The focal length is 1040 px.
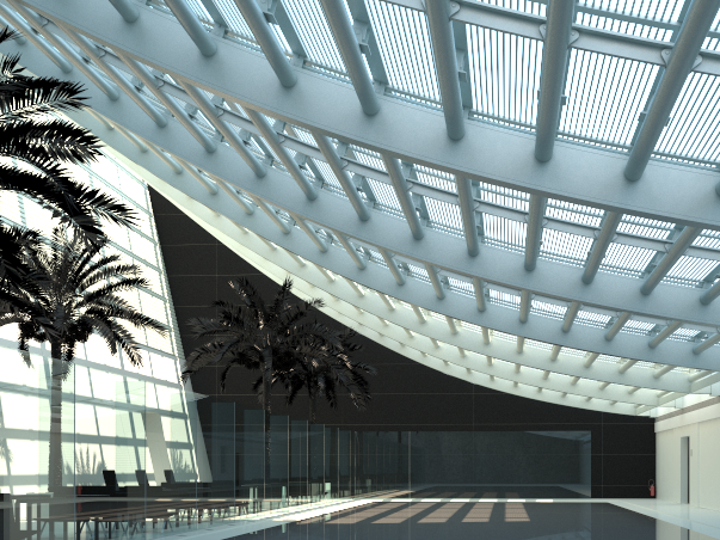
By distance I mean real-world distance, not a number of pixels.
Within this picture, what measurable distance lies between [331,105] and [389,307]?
17.8 m

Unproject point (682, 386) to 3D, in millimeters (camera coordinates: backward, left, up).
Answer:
(-28265, -8890, -3151)

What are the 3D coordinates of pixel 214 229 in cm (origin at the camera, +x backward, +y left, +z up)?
(-3736, 503, 130)

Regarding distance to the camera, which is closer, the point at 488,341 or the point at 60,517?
the point at 60,517

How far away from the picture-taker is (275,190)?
18.1m

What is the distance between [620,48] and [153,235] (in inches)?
1452

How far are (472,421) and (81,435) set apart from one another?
28.3m

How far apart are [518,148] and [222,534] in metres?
10.6

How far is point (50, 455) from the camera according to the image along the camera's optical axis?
1364cm

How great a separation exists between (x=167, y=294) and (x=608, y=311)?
87.5ft

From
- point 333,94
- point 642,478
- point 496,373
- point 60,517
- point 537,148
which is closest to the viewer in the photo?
point 537,148

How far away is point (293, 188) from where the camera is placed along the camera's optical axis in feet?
59.2

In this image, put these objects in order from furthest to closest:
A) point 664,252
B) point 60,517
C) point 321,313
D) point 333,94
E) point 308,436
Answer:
point 321,313 → point 308,436 → point 664,252 → point 60,517 → point 333,94

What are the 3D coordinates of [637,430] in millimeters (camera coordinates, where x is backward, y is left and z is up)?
(-40413, -10978, -6266)

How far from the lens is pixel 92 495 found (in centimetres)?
1488

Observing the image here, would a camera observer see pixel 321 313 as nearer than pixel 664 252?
No

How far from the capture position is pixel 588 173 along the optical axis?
11234 mm

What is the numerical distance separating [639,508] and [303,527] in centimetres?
1366

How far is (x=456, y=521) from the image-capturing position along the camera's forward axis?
23618mm

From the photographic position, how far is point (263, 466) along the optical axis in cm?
2529

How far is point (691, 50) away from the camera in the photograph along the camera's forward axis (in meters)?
7.83

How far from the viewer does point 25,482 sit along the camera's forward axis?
12.9 metres

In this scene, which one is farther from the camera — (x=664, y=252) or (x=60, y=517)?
(x=664, y=252)
